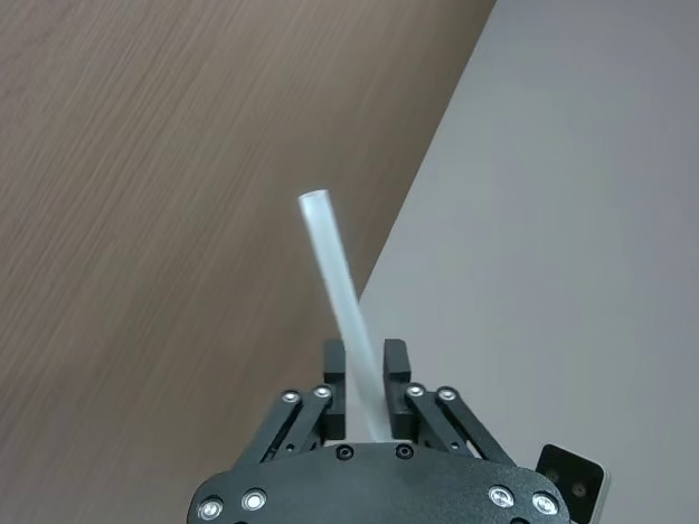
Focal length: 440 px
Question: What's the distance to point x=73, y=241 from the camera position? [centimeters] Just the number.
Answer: 30.2

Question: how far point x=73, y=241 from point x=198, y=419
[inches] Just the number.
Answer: 11.2

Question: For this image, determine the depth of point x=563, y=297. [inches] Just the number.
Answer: 28.3

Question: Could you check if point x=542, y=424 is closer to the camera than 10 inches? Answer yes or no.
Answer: No

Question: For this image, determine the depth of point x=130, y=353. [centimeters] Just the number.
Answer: 38.1

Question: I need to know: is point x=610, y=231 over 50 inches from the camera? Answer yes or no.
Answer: No

